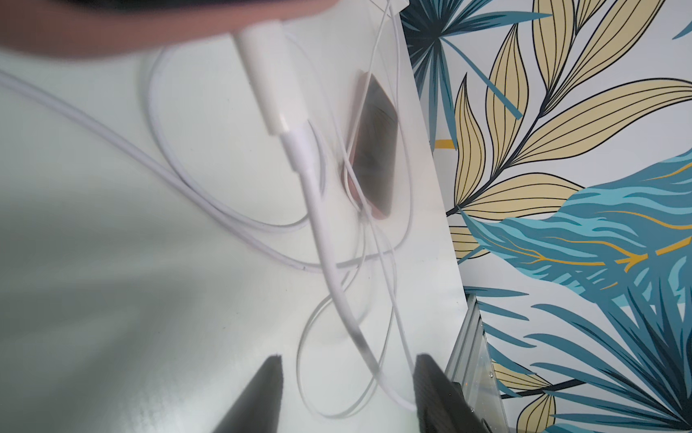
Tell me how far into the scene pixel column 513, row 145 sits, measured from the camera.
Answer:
45.3 centimeters
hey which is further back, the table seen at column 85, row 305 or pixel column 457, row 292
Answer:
pixel column 457, row 292
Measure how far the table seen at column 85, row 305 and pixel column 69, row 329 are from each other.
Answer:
0.8 centimeters
